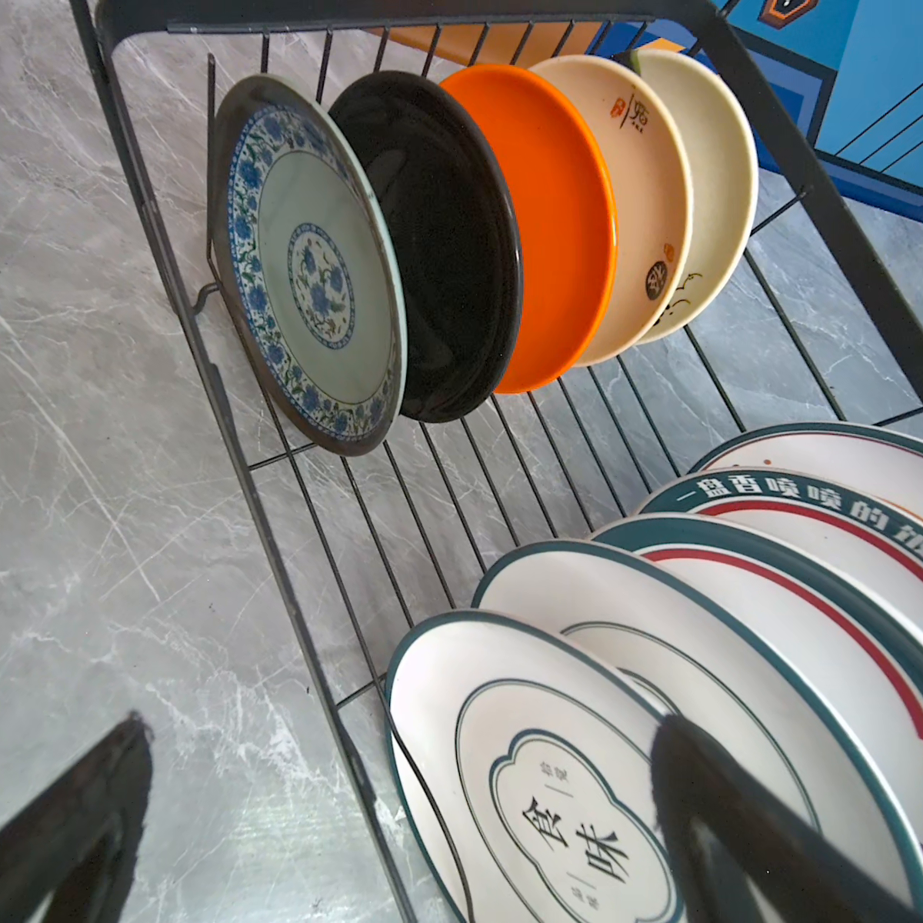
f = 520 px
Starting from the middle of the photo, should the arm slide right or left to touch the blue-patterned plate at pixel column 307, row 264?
Left
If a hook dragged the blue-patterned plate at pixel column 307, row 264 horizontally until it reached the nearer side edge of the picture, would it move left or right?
Left
